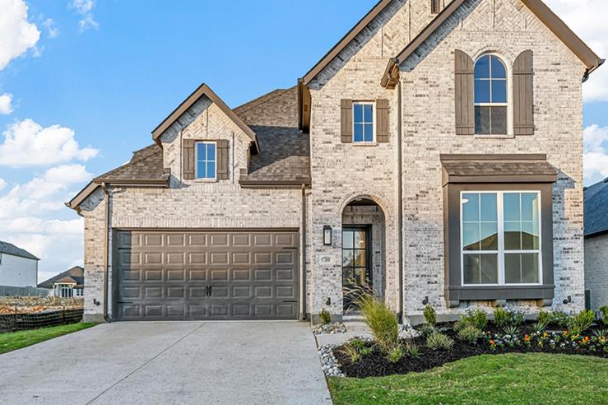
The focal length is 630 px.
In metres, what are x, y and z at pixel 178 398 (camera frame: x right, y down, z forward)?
(-1.55, 2.42, 7.79)

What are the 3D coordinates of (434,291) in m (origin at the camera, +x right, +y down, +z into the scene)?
(2.87, 1.96, 13.60)

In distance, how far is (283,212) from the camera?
16517 millimetres

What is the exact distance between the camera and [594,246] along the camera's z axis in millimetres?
19854

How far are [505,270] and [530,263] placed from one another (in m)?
0.56

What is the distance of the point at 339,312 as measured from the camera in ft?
49.4

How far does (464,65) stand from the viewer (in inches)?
555

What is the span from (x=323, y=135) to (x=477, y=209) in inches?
165

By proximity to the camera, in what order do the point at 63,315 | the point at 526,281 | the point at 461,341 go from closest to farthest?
the point at 461,341, the point at 526,281, the point at 63,315

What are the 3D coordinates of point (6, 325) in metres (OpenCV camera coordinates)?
(-6.86, 2.85, 14.82)

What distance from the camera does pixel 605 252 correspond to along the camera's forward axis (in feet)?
62.4

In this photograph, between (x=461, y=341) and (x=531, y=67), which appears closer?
(x=461, y=341)

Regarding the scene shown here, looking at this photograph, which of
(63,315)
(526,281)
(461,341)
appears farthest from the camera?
(63,315)

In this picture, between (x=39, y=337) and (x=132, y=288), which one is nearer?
(x=39, y=337)

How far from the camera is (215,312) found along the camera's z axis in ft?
53.8

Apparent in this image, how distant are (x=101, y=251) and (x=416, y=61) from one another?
9.33 m

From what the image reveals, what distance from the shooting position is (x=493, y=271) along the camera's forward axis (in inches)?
524

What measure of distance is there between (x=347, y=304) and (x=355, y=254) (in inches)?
60.2

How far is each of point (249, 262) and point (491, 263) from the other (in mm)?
6369

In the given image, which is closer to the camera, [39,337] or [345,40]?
[39,337]

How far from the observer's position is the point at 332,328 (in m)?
13.6

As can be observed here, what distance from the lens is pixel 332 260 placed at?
15153mm

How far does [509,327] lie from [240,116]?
1066 centimetres
